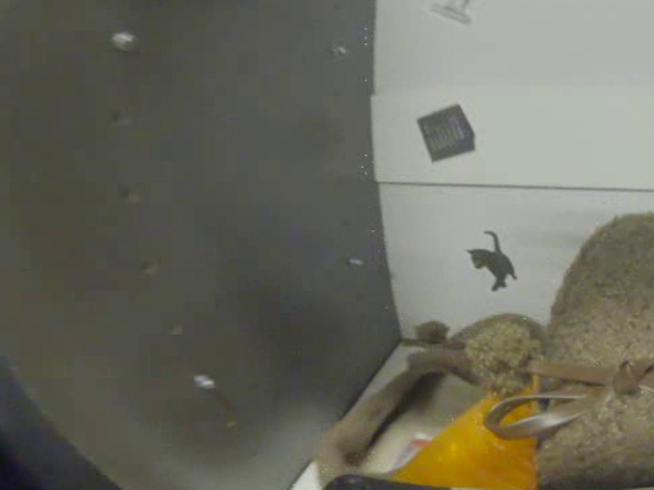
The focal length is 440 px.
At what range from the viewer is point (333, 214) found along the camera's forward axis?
0.911 ft

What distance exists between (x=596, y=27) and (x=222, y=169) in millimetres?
235

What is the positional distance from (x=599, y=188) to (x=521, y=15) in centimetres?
14.2

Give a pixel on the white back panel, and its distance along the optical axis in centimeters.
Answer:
(608,43), 19.6 centimeters

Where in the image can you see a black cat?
(493, 260)

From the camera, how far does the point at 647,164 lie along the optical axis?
206 mm

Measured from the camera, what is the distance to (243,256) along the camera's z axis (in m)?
0.218

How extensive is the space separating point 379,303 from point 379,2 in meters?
0.255

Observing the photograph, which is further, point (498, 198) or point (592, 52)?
point (498, 198)

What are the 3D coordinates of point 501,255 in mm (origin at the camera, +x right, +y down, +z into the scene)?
(120, 9, 284)

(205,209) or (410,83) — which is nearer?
(205,209)

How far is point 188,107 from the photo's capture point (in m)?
0.179

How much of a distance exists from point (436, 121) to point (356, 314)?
0.530ft

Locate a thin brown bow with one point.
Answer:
(641, 375)

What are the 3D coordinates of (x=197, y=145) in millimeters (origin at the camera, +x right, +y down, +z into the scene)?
(-64, -46, 188)

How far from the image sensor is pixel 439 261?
1.031ft

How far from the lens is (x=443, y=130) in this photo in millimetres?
275

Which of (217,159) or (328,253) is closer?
(217,159)

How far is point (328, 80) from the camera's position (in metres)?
0.254

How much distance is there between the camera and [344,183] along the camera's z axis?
285mm
